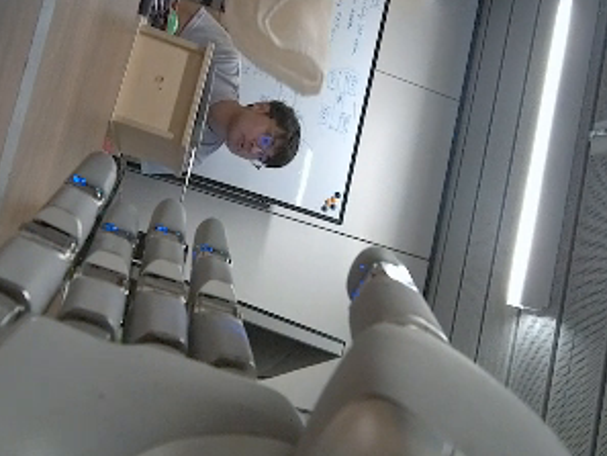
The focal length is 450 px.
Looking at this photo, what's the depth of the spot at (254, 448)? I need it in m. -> 0.06 m.
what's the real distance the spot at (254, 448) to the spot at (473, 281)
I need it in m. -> 2.30 m.
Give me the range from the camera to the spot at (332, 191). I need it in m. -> 2.17 m.
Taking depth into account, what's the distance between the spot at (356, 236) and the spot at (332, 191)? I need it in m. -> 0.34 m.
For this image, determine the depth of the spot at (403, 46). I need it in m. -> 2.52 m.
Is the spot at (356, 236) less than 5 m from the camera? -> Yes.
